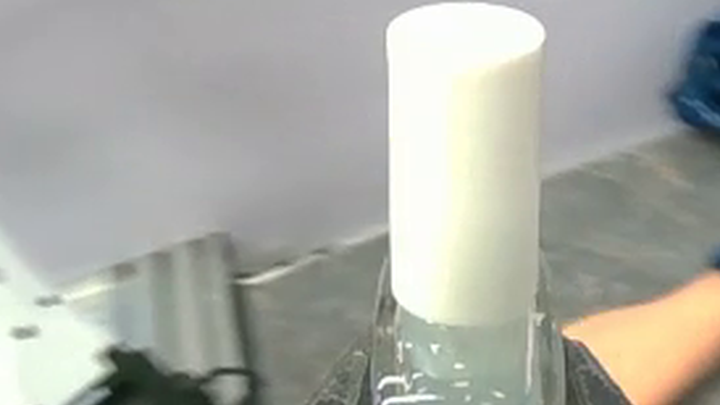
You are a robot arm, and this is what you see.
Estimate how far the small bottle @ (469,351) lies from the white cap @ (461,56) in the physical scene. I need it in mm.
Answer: 34 mm
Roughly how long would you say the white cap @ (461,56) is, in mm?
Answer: 34 mm
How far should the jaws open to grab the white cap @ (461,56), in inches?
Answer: 0.6 in
